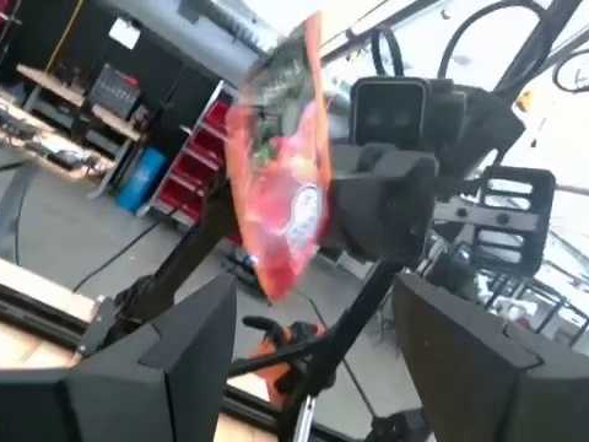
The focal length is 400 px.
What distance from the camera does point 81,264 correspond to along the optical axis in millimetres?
2695

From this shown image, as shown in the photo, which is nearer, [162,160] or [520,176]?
[520,176]

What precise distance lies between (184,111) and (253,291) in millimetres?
2210

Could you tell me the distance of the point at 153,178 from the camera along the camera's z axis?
441.1 cm

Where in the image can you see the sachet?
(284, 160)

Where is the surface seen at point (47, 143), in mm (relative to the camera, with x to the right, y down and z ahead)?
(-1222, -385, 1907)

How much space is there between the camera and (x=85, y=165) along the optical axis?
1.96 meters

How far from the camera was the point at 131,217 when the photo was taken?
4190 millimetres

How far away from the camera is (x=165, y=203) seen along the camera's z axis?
4.46m

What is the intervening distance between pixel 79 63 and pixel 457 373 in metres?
5.11

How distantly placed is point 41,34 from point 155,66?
117.0 centimetres

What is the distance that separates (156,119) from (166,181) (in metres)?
0.70

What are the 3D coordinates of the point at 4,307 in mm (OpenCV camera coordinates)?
(-487, 145, 641)

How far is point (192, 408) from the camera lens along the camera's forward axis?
0.07 metres

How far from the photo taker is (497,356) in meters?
0.06

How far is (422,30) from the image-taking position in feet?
11.95

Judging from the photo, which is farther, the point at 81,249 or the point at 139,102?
the point at 139,102

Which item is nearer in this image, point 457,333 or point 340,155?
point 457,333
